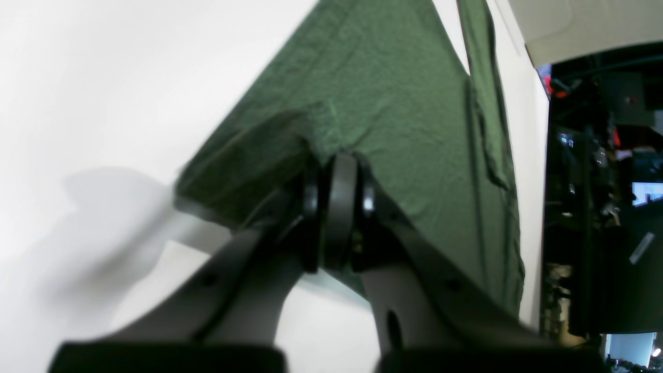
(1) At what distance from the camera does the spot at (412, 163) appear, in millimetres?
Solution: Somewhere near 336 millimetres.
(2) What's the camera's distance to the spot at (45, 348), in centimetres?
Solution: Somewhere near 13 centimetres.
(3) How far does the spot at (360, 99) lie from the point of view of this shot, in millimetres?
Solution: Somewhere near 279 millimetres.
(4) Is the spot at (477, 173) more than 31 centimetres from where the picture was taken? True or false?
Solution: true
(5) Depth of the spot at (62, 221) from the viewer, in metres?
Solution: It's roughly 0.13 metres from the lens.
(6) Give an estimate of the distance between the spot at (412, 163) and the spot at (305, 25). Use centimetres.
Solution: Close to 19 centimetres.
